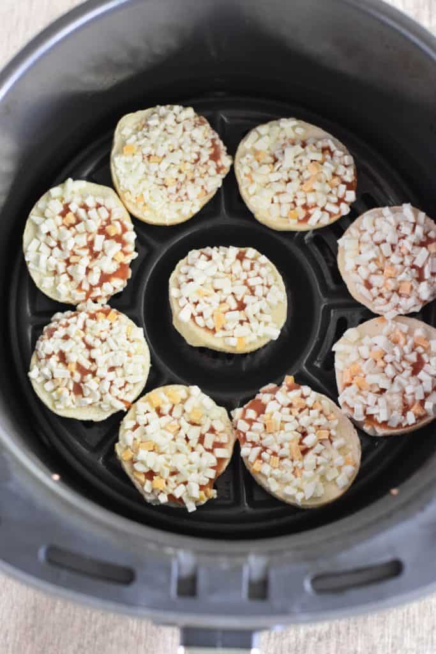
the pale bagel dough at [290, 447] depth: 40.9 centimeters
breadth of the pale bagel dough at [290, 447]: 5.1 centimeters
